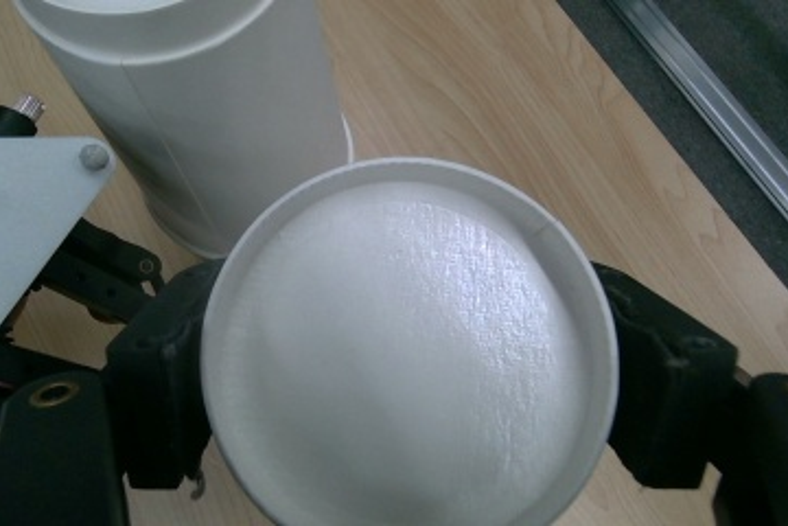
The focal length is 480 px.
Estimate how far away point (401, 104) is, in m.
0.361
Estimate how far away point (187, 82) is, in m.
0.106
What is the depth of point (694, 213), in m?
0.338
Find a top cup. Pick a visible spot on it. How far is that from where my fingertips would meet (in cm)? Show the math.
Where the fingertips would meet: pixel (393, 290), depth ≈ 11.2 cm
Top cup: pixel (408, 351), depth ≈ 7.7 cm
Ahead = object depth - fingertip depth = 7.7 - 11.2 = -3.5 cm
Right of the fingertips ≈ 0.0 cm
Down from the fingertips ≈ 0.8 cm
Straight-line distance = √(ahead² + right² + down²) = √((-3.5)² + 0.0² + 0.8²) = 3.6 cm
